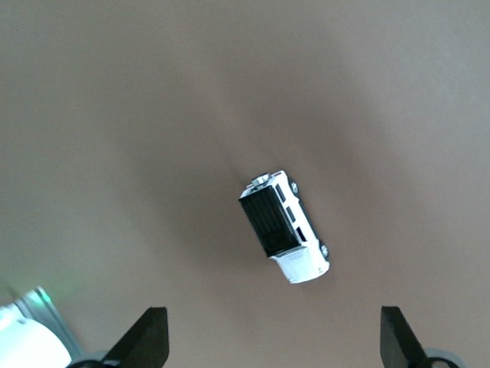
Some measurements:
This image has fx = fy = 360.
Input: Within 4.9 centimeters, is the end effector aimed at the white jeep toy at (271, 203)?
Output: Yes
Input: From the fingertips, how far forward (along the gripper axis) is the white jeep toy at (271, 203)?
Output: 20.7 centimeters
